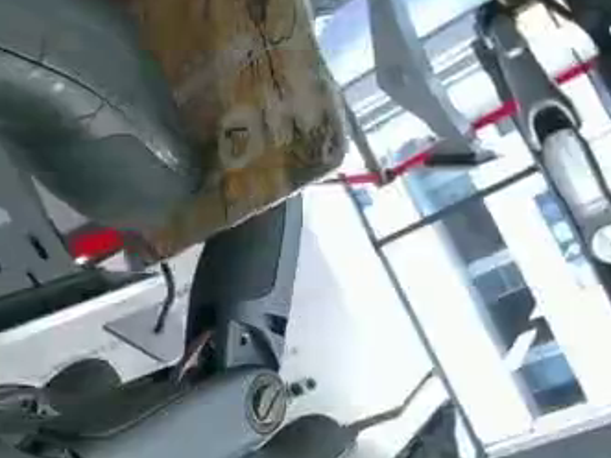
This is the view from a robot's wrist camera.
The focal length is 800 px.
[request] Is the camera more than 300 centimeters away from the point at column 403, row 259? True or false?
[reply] True.
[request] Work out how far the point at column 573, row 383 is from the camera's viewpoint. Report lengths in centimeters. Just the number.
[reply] 494.0
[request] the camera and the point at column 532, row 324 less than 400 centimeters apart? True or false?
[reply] False.
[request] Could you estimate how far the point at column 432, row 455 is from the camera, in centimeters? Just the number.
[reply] 317.0
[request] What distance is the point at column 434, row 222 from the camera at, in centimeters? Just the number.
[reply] 522.2
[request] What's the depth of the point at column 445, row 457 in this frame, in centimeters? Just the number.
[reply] 333.6
